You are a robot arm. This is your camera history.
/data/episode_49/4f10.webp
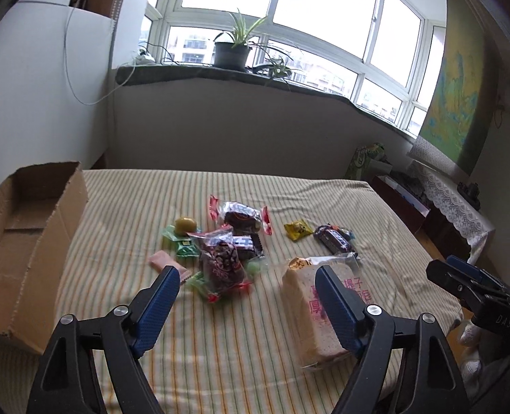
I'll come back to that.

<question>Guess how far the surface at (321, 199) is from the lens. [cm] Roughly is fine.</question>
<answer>40</answer>
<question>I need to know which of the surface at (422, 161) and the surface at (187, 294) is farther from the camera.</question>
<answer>surface at (422, 161)</answer>
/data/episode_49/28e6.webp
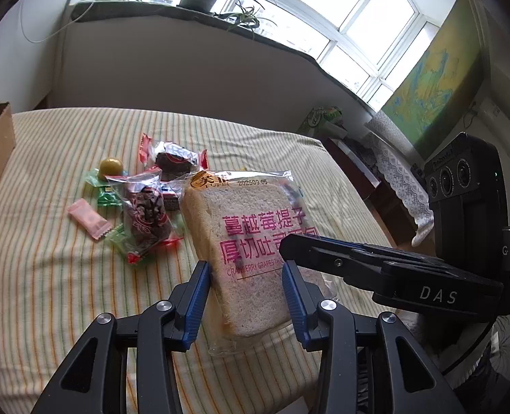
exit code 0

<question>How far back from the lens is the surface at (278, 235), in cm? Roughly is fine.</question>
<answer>13</answer>
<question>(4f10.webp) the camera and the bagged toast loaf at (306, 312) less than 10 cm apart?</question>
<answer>No.</answer>
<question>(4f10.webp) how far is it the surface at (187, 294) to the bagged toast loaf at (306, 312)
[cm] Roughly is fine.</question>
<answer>11</answer>
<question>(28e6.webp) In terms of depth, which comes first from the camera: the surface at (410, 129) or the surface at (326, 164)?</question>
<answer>surface at (326, 164)</answer>
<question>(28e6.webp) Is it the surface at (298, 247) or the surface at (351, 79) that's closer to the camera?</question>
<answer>surface at (298, 247)</answer>
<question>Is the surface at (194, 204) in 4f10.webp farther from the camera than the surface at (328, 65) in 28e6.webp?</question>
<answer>No.</answer>
